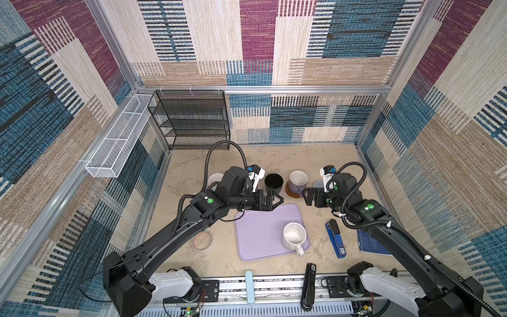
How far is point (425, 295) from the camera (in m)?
0.473
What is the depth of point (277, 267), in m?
0.804
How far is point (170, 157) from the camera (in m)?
1.200
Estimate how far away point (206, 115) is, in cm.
110.5
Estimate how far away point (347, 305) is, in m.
0.719
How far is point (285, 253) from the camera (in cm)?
83.6
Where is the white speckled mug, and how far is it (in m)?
(294, 233), 0.866 m
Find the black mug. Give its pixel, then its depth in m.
(271, 179), 0.942 m
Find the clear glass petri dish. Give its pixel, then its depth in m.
(202, 242), 0.864 m
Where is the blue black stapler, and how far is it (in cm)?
(333, 231), 84.8 cm
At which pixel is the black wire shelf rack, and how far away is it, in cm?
(188, 119), 111.4 cm
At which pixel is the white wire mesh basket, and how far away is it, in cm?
(108, 160), 71.2 cm
